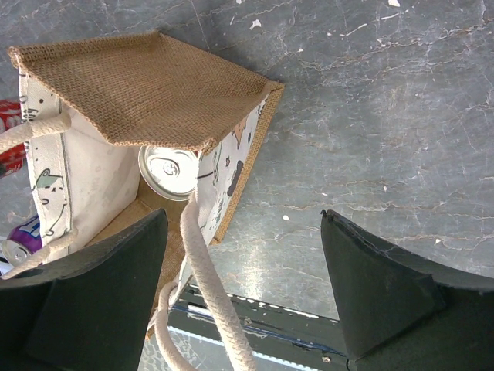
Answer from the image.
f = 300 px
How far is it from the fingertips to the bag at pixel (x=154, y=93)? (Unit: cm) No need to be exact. 13
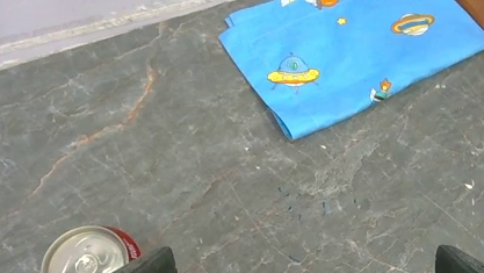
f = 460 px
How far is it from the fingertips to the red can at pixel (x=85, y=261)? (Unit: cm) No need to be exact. 20
